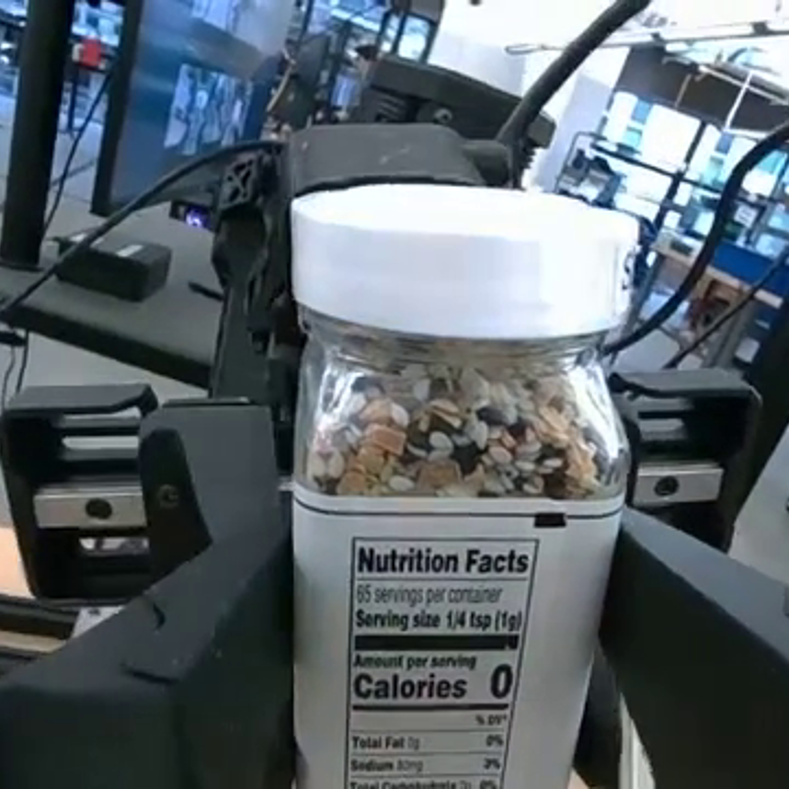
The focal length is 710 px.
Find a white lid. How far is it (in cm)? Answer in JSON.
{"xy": [463, 237], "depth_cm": 7.4}
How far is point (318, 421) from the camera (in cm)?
8.5
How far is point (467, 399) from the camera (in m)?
0.081
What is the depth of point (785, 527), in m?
3.511
